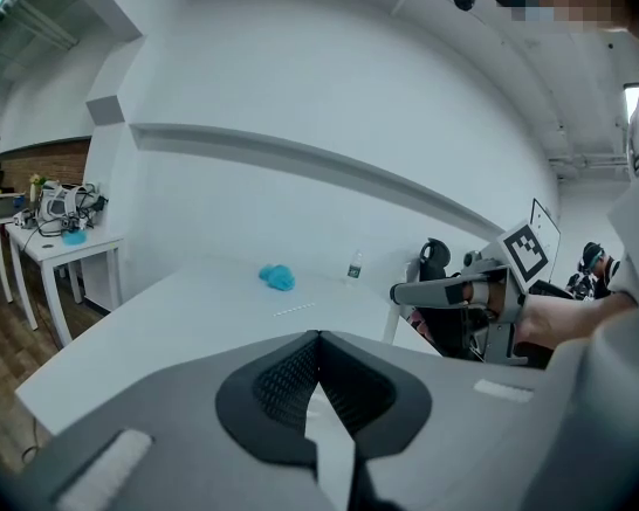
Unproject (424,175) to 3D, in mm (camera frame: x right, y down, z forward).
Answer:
(724, -544, 1052)

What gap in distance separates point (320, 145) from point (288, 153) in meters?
0.23

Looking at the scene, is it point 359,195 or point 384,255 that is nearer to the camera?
point 359,195

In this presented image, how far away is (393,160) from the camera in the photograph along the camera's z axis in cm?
99.5

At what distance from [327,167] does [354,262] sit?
2.101ft

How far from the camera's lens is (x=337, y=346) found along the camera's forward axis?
0.09 meters

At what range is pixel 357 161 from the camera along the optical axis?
0.99 meters

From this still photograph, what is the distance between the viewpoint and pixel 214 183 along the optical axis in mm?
985

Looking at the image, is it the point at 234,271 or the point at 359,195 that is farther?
the point at 359,195

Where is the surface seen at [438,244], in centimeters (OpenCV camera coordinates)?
(77.0, -6.4, 102.4)

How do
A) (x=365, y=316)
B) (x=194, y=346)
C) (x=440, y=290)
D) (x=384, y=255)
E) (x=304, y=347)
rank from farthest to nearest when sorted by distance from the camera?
(x=384, y=255) > (x=365, y=316) > (x=194, y=346) > (x=440, y=290) > (x=304, y=347)

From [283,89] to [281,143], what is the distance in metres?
0.34

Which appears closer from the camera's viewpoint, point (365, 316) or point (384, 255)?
point (365, 316)

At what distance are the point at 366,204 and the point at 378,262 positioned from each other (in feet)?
1.45

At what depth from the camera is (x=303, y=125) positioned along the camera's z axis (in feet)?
2.83

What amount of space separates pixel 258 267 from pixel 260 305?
0.40 m

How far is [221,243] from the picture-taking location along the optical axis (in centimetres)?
108.0

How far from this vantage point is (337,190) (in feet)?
3.69

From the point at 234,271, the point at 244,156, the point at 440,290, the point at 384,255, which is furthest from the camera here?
the point at 384,255

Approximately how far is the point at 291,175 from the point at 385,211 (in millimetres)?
697

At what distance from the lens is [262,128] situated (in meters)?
0.83

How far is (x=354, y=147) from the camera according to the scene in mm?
938

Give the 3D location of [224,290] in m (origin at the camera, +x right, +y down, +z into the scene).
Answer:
(-0.357, 0.134, 0.608)
